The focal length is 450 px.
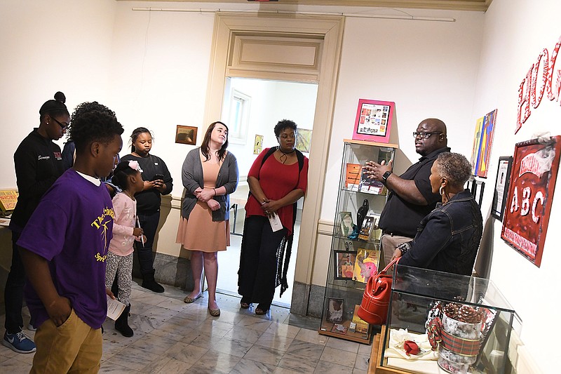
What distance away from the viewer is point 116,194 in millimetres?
3264

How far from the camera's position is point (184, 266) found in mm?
4664

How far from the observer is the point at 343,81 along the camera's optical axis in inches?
162

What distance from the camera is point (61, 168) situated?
123 inches

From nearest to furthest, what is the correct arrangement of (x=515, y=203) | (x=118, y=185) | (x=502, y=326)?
(x=502, y=326) < (x=515, y=203) < (x=118, y=185)

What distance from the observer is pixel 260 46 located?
446 cm

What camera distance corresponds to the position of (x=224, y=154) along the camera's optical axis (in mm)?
4211

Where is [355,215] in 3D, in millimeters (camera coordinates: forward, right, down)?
(3941, 657, 247)

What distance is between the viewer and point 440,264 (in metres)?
2.37

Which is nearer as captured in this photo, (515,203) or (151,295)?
(515,203)

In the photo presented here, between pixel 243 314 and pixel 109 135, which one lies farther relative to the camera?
pixel 243 314

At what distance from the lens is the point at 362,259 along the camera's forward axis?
3869 mm

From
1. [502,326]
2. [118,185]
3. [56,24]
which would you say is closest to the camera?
[502,326]

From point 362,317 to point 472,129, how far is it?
213 cm

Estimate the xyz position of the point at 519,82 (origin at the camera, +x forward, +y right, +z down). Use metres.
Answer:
(2.31, 1.23, -0.54)

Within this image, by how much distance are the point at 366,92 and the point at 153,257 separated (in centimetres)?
276

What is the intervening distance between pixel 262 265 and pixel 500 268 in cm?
229

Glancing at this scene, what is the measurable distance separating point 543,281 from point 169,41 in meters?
4.14

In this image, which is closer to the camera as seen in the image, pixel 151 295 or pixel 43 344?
pixel 43 344

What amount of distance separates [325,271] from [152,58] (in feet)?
9.27

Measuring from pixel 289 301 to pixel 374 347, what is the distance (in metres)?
2.54

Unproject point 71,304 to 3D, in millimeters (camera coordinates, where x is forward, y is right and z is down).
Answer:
(1770, -827, 463)

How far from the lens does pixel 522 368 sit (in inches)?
65.9
